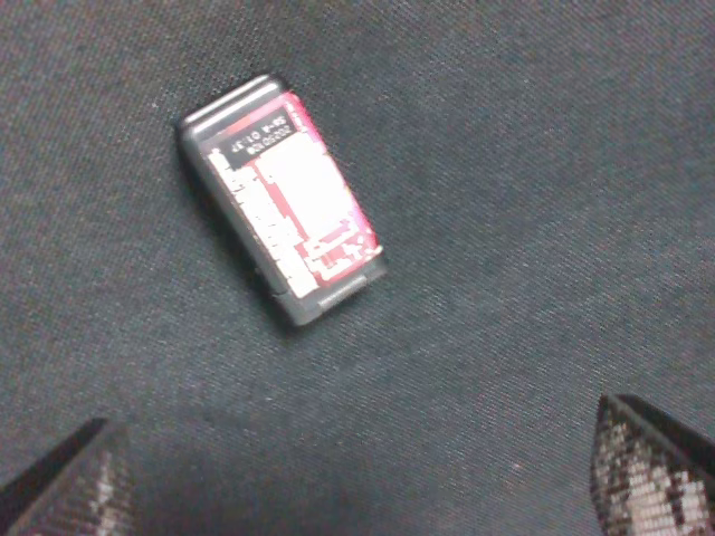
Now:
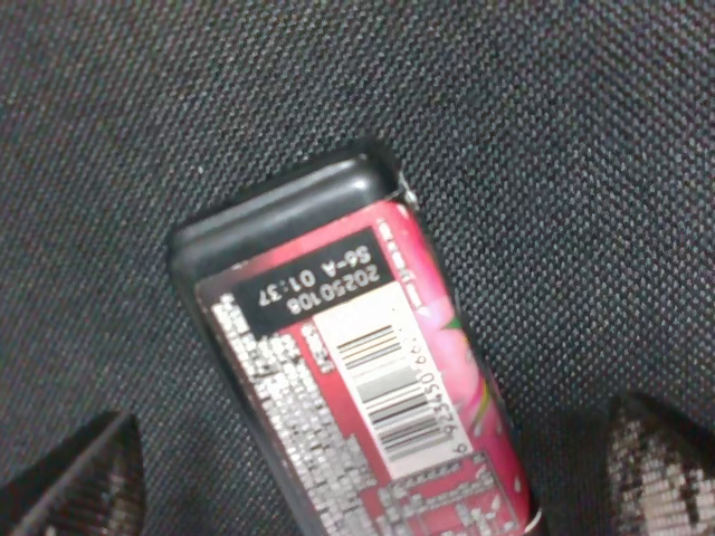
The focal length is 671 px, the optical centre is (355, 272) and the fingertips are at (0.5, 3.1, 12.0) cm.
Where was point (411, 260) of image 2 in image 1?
[304, 121]
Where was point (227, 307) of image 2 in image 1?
[216, 155]
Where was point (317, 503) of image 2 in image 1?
[274, 256]
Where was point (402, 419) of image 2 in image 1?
[311, 205]
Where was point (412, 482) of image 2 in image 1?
[320, 237]
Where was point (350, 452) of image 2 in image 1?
[287, 226]
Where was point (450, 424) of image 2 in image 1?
[334, 204]
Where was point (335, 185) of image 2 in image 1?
[262, 87]
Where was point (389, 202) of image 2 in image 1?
[289, 93]
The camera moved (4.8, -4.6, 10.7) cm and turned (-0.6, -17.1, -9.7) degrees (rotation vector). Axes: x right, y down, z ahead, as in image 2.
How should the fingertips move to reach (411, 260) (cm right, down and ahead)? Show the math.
Same point in image 1: (304, 121)
Lens distortion: small
Without the rotation = (304, 121) rotated by (0.6, 17.1, 9.7) degrees = (534, 120)
Shift in y = 120 - 260 = -140 px
Pixels from centre = 120 - 272 = -152 px
Depth = (focal length × move down - pixels from centre × move ahead) / shift = (671 × (-4.6) - (-152) × 10.7) / (-140) = (-3086.6 - (-1626.4)) / (-140) = -1460.2 / (-140) = 10.4 cm
Right of the camera = (x - centre x) × depth / focal length = (411 - 355) × 10.4 / 671 = 0.9 cm
Down from the camera = (y - centre y) × depth / focal length = (260 - 272) × 10.4 / 671 = -0.2 cm
From the fingertips = (right, down, depth) - fingertips = (0.9, -0.2, 10.4) - (0.5, 3.1, 12.0) = (0.4, -3.3, -1.6) cm
If I closed now, would that point be between the fingertips? no
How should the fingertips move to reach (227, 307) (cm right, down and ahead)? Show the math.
Same point in image 1: (216, 155)
Lens distortion: small
Without the rotation = (216, 155) rotated by (0.6, 17.1, 9.7) degrees = (439, 145)
Shift in x = 439 - 227 = 212 px
Pixels from centre = 439 - 355 = 84 px
Depth = (focal length × move right - pixels from centre × move ahead) / shift = (671 × 4.8 - 84 × 10.7) / 212 = (3220.8 - 898.8) / 212 = 2322 / 212 = 11.0 cm
Right of the camera = (x - centre x) × depth / focal length = (227 - 355) × 11.0 / 671 = -2.1 cm
Down from the camera = (y - centre y) × depth / focal length = (307 - 272) × 11.0 / 671 = 0.6 cm
From the fingertips = (right, down, depth) - fingertips = (-2.1, 0.6, 11.0) - (0.5, 3.1, 12.0) = (-2.6, -2.5, -1.0) cm
If I closed now, would that point be between the fingertips? no
